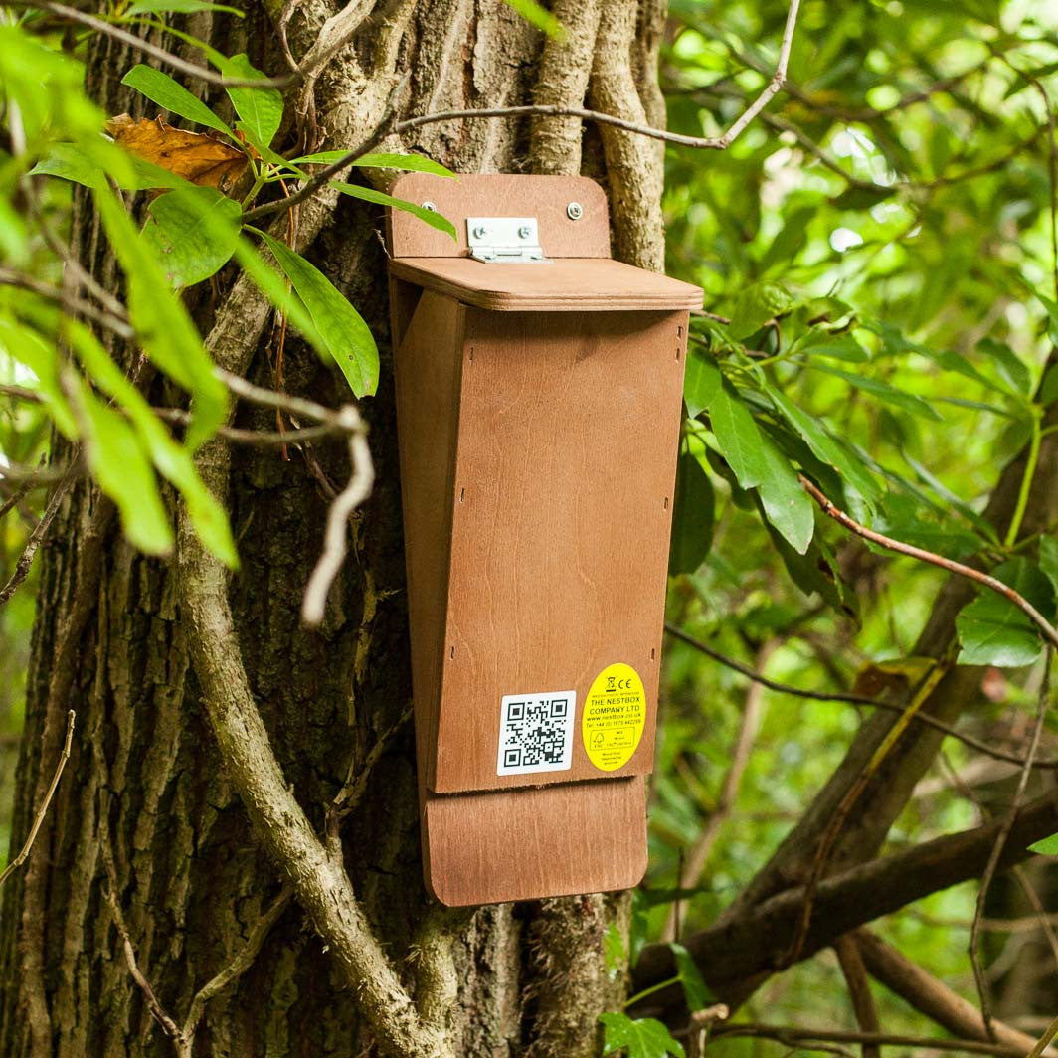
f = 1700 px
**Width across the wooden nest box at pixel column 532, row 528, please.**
15.9cm

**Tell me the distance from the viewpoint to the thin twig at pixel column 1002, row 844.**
127.9cm

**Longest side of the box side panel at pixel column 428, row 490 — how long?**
28.9cm

